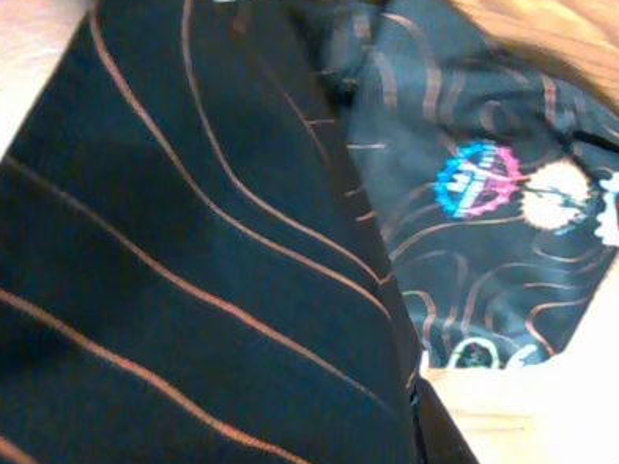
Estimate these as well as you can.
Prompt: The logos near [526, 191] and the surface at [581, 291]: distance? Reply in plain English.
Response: The distance is about 88 mm.

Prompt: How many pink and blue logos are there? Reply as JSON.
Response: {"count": 1}

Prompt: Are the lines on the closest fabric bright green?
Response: No, they're orange-brown.

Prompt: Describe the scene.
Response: Dark fabric with thin, wavy orange-brown lines fills much of the view, with one part close to the camera. Farther back, similar fabric carries several round, gear-like logos. It rests on a pale wooden-looking surface that is very bright in places.

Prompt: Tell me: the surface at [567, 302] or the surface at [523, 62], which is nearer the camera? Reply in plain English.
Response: Should be the surface at [523, 62].

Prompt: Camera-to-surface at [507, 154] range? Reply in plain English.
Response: Somewhere near 237 mm.

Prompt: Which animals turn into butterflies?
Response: Caterpillars turn into butterflies.

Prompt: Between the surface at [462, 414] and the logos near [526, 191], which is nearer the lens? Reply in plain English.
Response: The logos near [526, 191].

